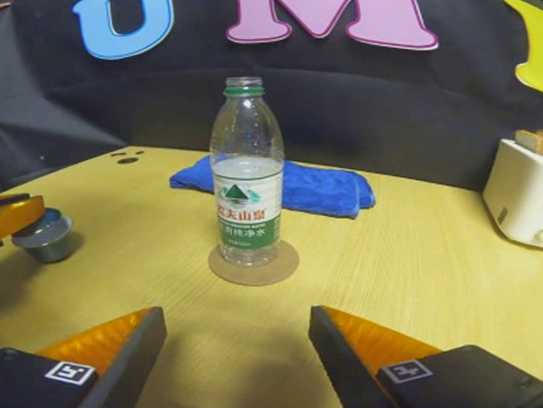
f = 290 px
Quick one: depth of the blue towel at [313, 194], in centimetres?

40 centimetres

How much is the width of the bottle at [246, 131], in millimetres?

61 millimetres

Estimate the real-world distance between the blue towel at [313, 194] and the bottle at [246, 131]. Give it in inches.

8 inches

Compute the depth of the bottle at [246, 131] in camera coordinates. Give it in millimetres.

224 millimetres

